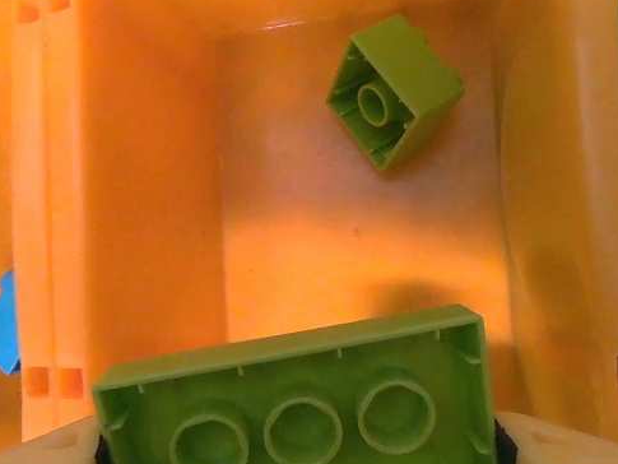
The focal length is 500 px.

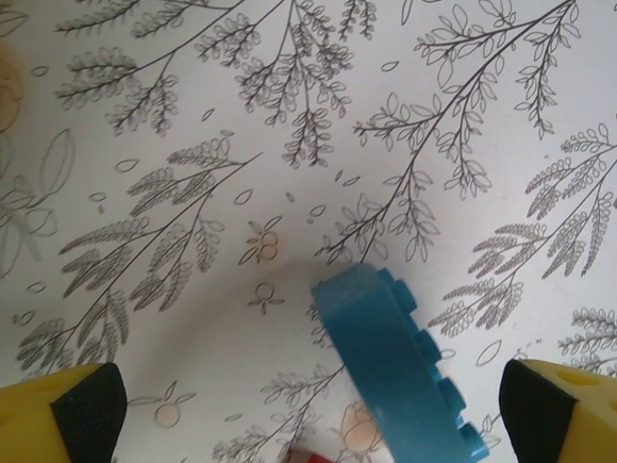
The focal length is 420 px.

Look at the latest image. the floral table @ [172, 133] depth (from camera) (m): 0.126
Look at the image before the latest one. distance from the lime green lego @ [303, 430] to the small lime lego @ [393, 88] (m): 0.098
